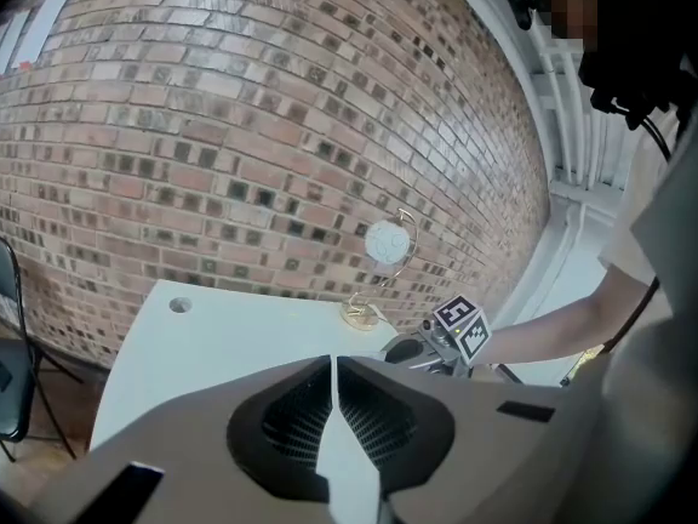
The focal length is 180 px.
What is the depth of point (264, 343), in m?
0.406
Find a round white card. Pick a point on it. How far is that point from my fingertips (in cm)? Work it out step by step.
Where the fingertips would meet: at (344, 346), depth ≈ 11.0 cm
Round white card: at (388, 241), depth ≈ 50.9 cm
Forward = object depth - fingertip depth = 50.9 - 11.0 = 39.9 cm
Right of the fingertips ≈ 15.3 cm
Down from the fingertips ≈ -11.3 cm
Distance = √(forward² + right² + down²) = √(39.9² + 15.3² + (-11.3)²) = 44.2 cm
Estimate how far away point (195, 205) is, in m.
0.410
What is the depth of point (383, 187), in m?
0.583
